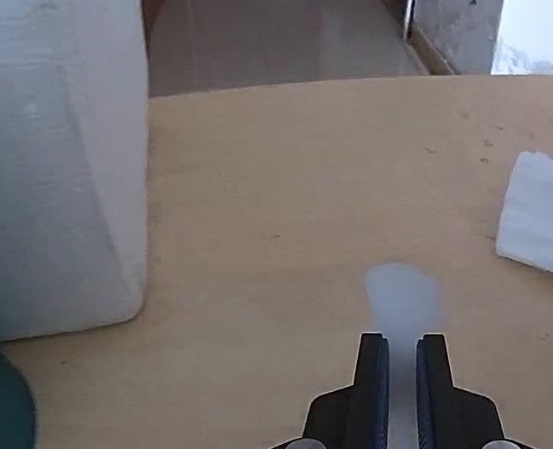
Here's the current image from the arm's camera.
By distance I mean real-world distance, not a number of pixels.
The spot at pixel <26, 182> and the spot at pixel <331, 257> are 145 millimetres apart.
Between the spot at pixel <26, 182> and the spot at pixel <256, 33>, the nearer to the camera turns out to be the spot at pixel <26, 182>.
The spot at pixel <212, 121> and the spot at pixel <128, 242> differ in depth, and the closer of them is the spot at pixel <128, 242>.
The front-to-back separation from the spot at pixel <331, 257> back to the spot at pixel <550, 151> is 53 millimetres.
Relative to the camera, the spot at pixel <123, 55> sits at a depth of 246 millimetres.
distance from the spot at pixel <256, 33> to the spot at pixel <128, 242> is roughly 2364 millimetres
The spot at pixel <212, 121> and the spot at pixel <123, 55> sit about 114 millimetres from each other.
